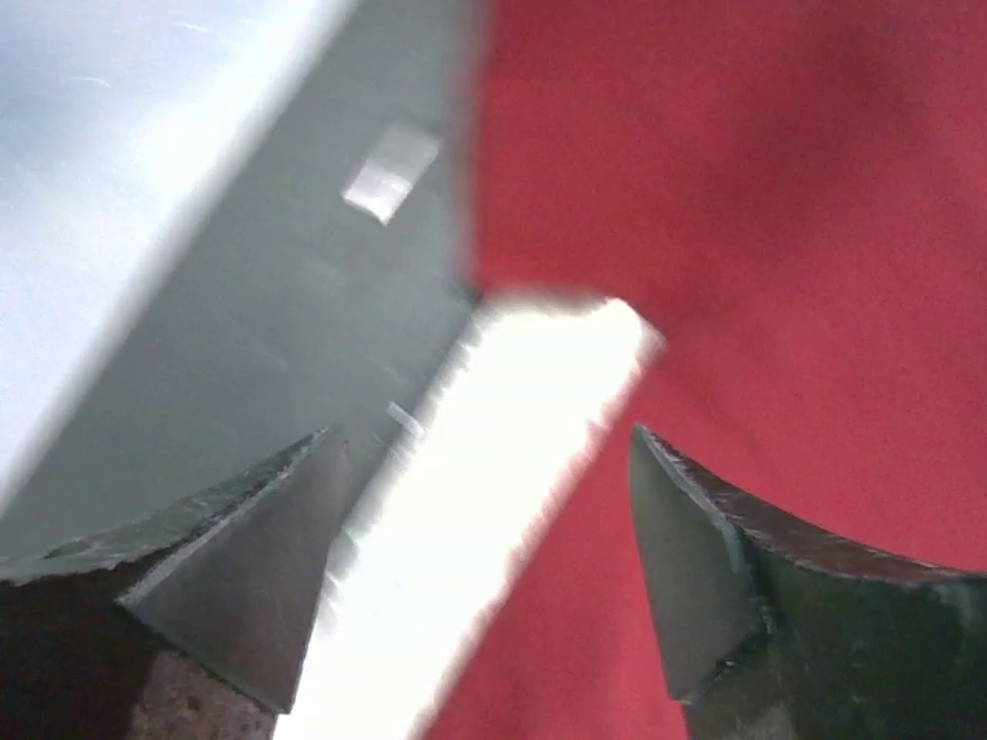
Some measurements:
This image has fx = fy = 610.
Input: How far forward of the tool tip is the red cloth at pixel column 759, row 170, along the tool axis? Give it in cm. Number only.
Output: 15.4
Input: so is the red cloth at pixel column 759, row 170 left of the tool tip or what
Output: no
